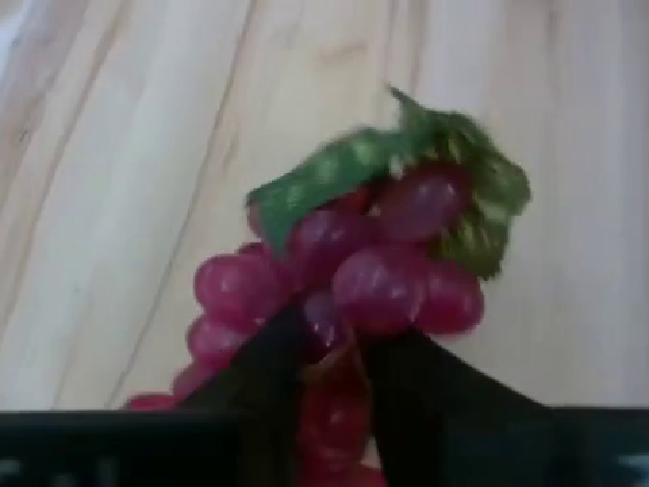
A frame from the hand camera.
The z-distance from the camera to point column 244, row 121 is 165 mm.
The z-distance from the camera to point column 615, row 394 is 128 mm.
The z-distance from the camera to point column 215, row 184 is 157 mm.
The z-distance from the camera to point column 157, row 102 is 172 mm.
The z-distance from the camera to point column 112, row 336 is 142 mm.
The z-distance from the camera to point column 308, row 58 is 172 mm.
